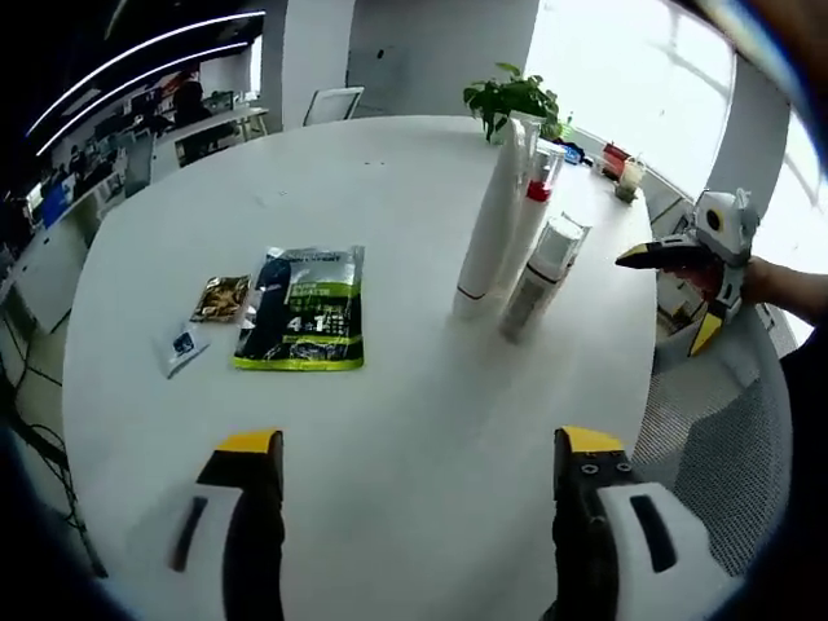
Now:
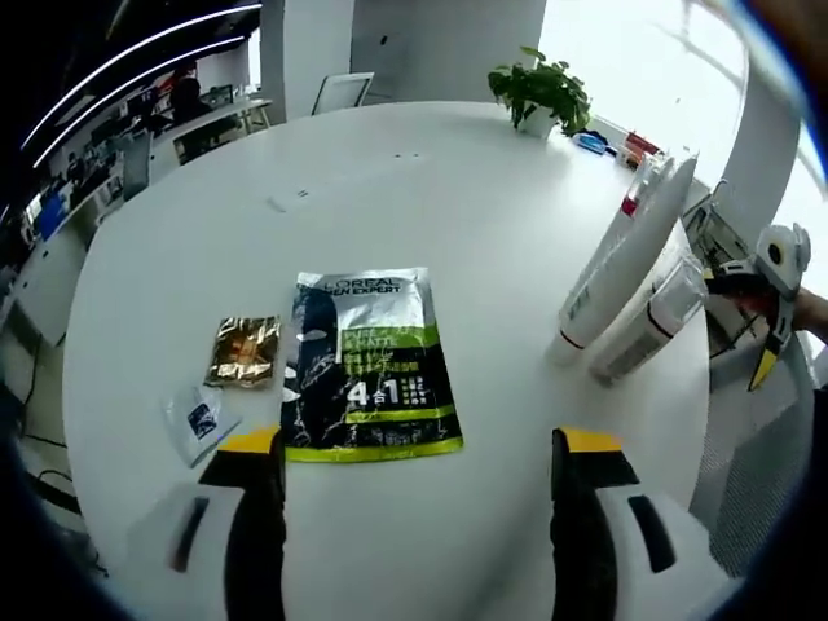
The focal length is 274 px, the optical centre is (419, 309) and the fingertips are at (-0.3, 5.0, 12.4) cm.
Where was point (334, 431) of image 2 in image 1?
[274, 349]
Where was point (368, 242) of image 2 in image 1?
[325, 228]
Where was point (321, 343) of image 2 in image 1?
[276, 292]
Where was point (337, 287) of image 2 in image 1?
[294, 257]
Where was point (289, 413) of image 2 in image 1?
[245, 336]
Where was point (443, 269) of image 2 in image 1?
[381, 250]
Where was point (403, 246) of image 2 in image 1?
[351, 231]
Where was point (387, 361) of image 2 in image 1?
[319, 304]
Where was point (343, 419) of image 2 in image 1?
[281, 340]
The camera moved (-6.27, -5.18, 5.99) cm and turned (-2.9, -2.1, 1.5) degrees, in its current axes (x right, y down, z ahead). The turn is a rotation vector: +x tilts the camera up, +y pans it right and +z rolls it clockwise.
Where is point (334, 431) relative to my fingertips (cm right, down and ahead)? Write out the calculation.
In image 1: (274, 349)
Lens distortion: too large to triangulate
Depth: about 15.6 cm
Right of the camera: about -5.4 cm
Down from the camera: about 7.8 cm
From the fingertips = (right, down, depth) - fingertips = (-5.4, 7.8, 15.6) - (-0.3, 5.0, 12.4) = (-5.1, 2.8, 3.2) cm
Between the fingers? no
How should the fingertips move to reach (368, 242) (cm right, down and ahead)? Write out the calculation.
In image 1: (325, 228)
Lens distortion: too large to triangulate
Depth: about 27.6 cm
Right of the camera: about -5.4 cm
Down from the camera: about -6.9 cm
From the fingertips = (right, down, depth) - fingertips = (-5.4, -6.9, 27.6) - (-0.3, 5.0, 12.4) = (-5.1, -11.9, 15.2) cm
Between the fingers? no
